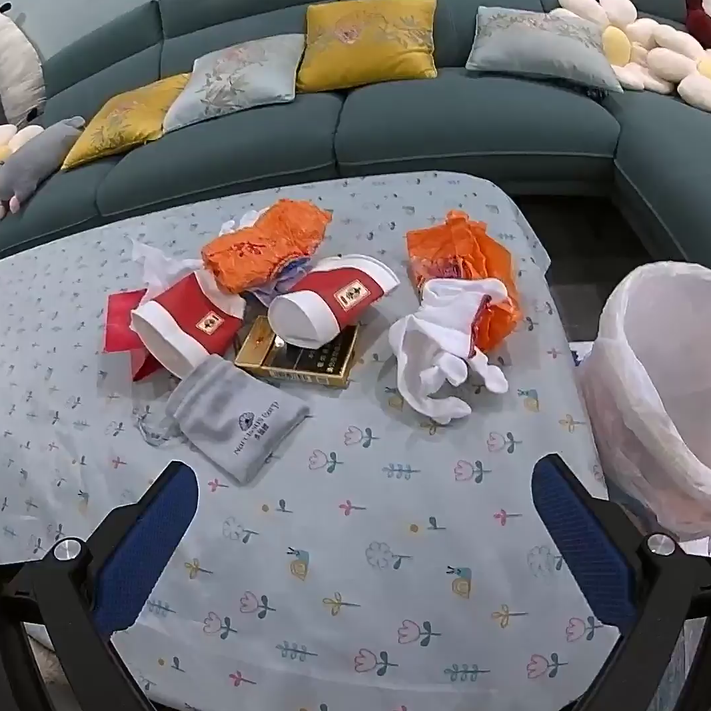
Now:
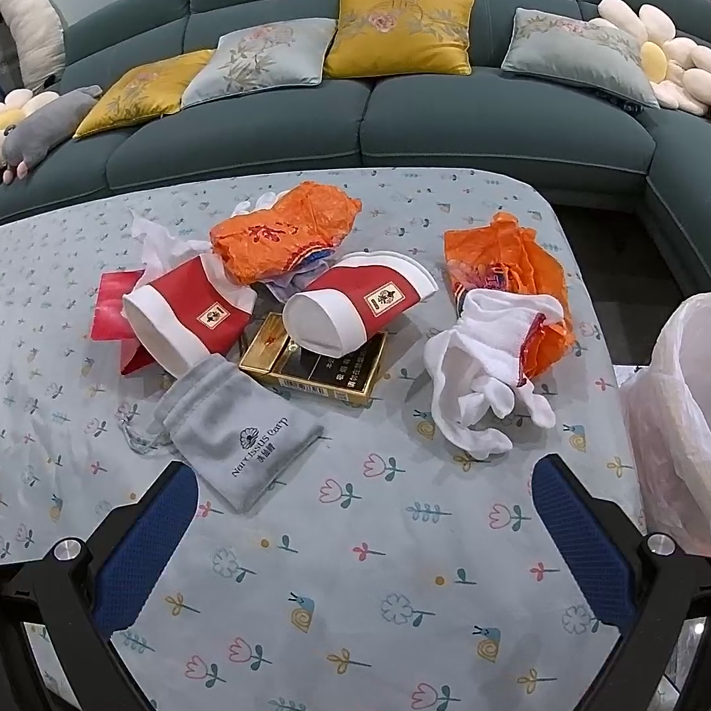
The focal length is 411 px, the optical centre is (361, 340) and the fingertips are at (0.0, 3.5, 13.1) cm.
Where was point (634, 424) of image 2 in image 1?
[590, 388]
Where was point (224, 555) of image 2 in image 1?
[232, 521]
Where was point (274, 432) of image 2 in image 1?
[268, 414]
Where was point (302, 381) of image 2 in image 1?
[289, 371]
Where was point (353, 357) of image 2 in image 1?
[330, 347]
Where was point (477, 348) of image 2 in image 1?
[432, 329]
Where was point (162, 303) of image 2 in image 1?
[166, 315]
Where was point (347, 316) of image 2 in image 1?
[321, 313]
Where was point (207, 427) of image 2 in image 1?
[211, 416]
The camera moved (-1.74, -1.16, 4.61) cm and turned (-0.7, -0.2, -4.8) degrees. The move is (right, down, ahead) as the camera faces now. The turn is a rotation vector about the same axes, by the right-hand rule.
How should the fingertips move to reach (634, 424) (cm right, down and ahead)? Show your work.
Match in image 1: (590, 388)
Lens distortion: too large to triangulate
Estimated depth ~ 23.5 cm
Right of the camera ~ 19.0 cm
Down from the camera ~ 5.9 cm
From the fingertips = (right, down, depth) - fingertips = (19.0, 5.9, 23.5) - (0.0, 3.5, 13.1) = (19.0, 2.4, 10.4) cm
Is that point where the fingertips would close? no
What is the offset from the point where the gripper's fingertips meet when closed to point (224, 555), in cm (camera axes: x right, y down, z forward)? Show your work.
Match in image 1: (232, 521)
Lens distortion: too large to triangulate
Estimated depth ~ 20.1 cm
Right of the camera ~ -7.8 cm
Down from the camera ~ 12.2 cm
From the fingertips = (right, down, depth) - fingertips = (-7.8, 12.2, 20.1) - (0.0, 3.5, 13.1) = (-7.8, 8.7, 7.0) cm
Is that point where the fingertips would close? no
